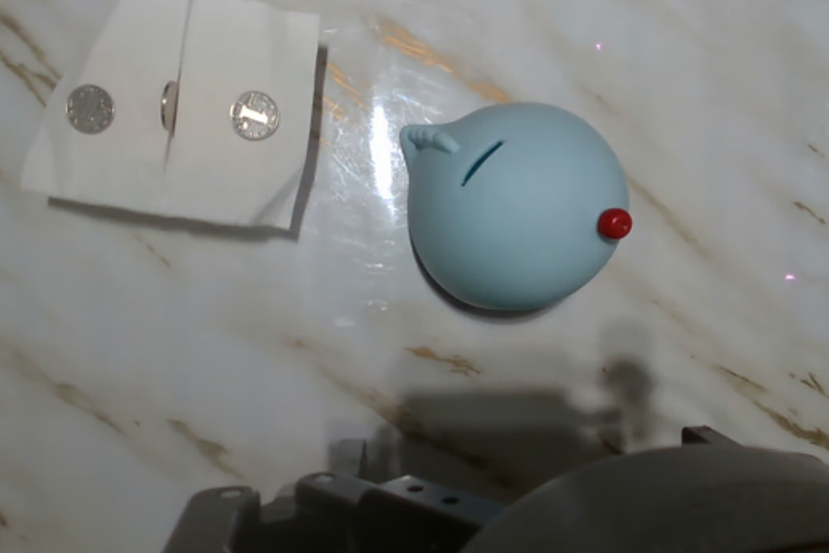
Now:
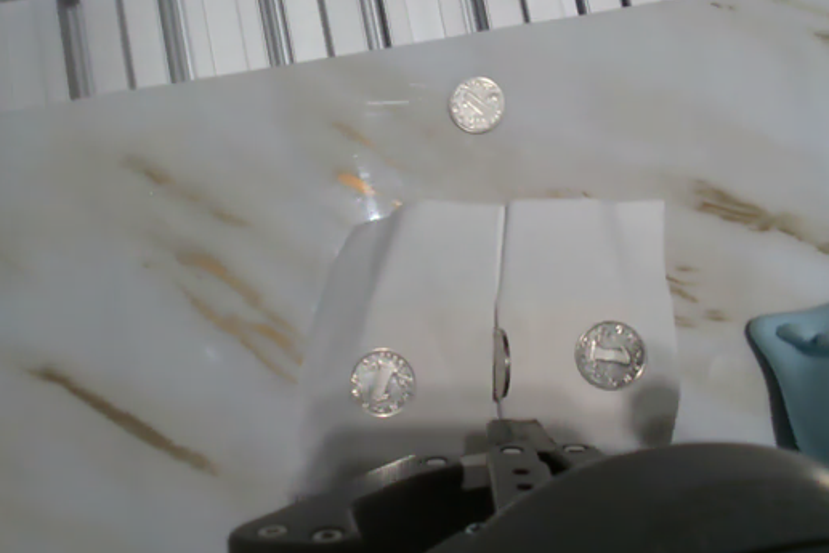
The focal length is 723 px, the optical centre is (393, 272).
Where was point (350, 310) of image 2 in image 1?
[82, 58]
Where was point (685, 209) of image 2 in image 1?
[371, 37]
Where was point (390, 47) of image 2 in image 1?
out of view
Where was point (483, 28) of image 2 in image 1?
out of view
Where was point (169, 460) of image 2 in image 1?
out of view
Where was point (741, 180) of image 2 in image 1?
[417, 21]
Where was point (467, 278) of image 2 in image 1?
[159, 43]
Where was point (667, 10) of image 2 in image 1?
out of view
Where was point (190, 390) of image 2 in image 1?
out of view
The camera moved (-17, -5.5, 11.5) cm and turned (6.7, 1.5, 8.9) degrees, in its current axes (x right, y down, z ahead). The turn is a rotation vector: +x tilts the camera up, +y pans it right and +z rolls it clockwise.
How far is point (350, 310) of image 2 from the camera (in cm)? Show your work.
In image 1: (82, 58)
Lens distortion: small
With the camera's turn undone = (82, 58) rotated by (-6.7, -1.5, -8.9) degrees = (44, 196)
Disparity in x = 44 − 350 = -306 px
Pixels from centre = 44 − 393 = -349 px
Depth = (focal length × move right − pixels from centre × move ahead) ÷ disparity = (723 × (-17) − (-349) × 11.5) ÷ (-306) = (-12291 − (-4013.5)) ÷ (-306) = -8277.5 ÷ (-306) = 27.1 cm
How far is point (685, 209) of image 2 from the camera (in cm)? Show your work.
In image 1: (371, 37)
Lens distortion: small
With the camera's turn undone = (371, 37) rotated by (-6.7, -1.5, -8.9) degrees = (324, 134)
Disparity in x = 324 − 685 = -361 px
Pixels from centre = 324 − 393 = -69 px
Depth = (focal length × move right − pixels from centre × move ahead) ÷ disparity = (723 × (-17) − (-69) × 11.5) ÷ (-361) = (-12291 − (-793.5)) ÷ (-361) = -11497.5 ÷ (-361) = 31.8 cm
